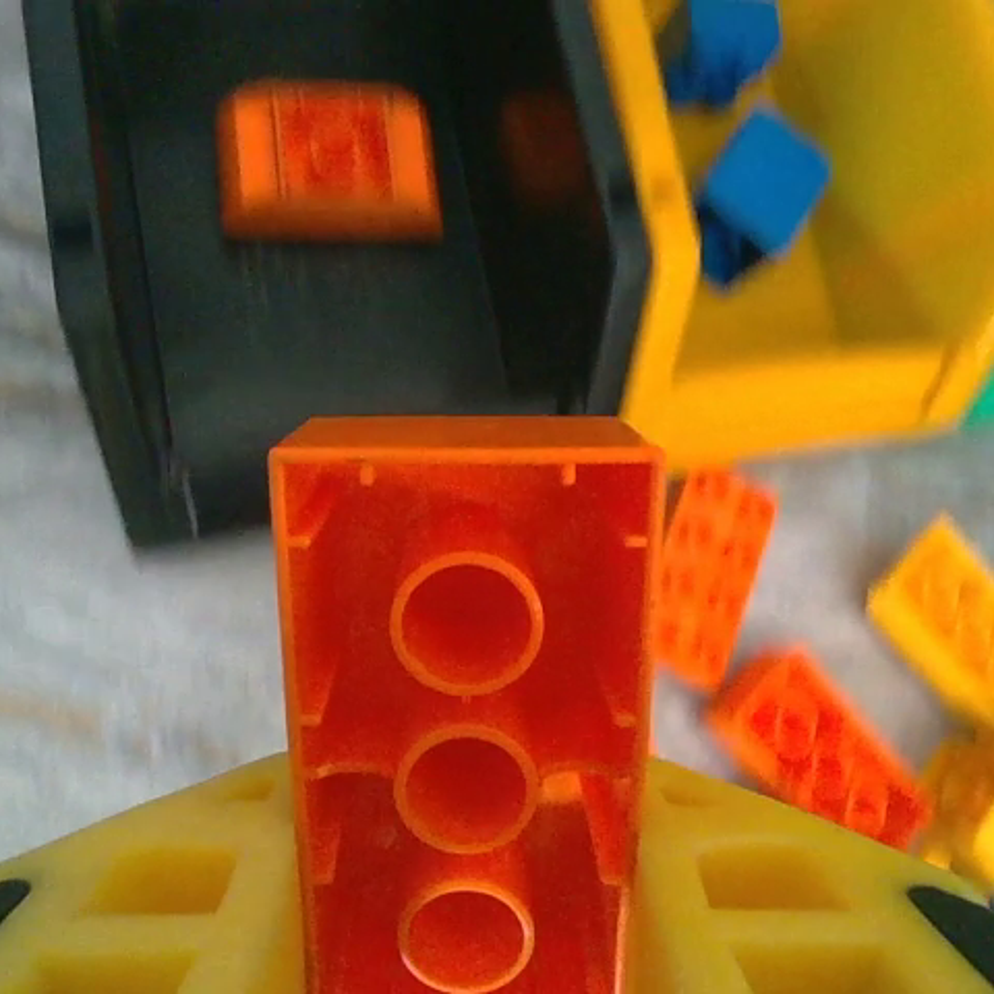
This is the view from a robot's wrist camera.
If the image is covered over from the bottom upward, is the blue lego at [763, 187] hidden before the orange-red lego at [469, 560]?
No.
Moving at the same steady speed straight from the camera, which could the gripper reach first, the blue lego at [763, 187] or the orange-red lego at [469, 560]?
The orange-red lego.
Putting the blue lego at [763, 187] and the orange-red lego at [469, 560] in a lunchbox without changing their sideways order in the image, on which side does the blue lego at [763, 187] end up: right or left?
Right.
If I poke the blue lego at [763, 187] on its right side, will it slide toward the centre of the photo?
Yes.
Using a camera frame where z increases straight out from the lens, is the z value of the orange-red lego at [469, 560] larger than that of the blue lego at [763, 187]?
No.
